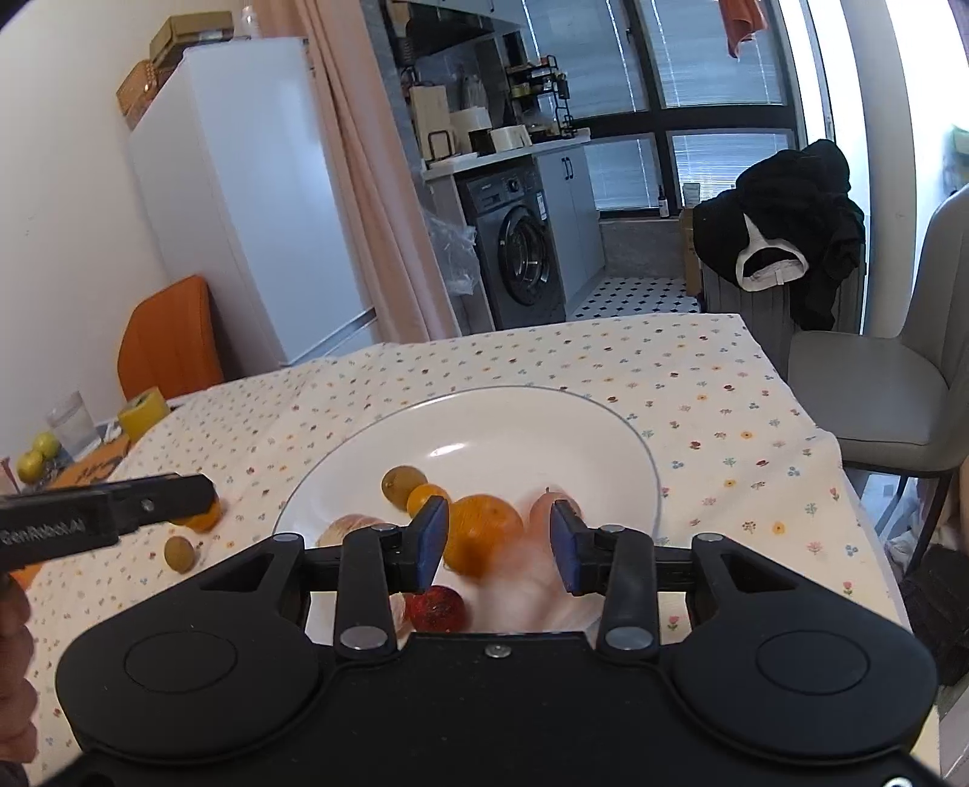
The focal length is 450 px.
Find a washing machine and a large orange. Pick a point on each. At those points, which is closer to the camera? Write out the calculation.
Washing machine: pixel (502, 203), depth ≈ 166.6 cm
Large orange: pixel (482, 523), depth ≈ 20.2 cm
Depths: 20.2 < 166.6
Closer to the camera: large orange
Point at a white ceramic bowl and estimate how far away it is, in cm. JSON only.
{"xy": [516, 441], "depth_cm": 27.9}
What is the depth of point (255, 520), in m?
0.295
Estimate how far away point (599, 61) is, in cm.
203.7
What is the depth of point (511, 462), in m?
0.272
